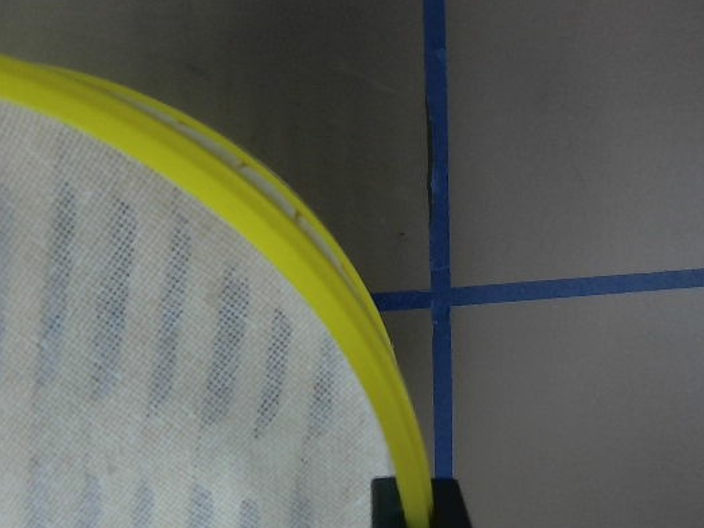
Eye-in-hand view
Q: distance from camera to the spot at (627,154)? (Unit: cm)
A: 30.4 cm
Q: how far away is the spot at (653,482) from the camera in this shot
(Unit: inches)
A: 13.8 in
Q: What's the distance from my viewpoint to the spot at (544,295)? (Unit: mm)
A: 319 mm
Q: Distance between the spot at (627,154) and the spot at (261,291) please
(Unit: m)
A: 0.231 m
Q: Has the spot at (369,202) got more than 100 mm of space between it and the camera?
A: yes
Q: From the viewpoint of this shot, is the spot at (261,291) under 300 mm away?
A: yes
